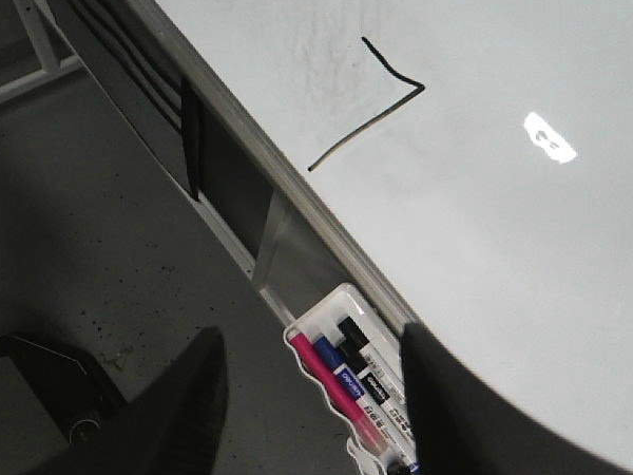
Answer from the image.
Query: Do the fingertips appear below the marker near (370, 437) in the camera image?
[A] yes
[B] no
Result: B
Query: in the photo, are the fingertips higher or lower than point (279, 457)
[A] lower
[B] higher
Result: B
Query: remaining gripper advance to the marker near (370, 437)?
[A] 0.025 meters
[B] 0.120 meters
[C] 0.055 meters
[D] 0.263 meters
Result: D
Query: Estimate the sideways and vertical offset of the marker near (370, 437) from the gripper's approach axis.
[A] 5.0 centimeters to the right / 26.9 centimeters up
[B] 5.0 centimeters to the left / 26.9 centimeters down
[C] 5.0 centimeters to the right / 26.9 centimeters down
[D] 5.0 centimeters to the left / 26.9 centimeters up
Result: C
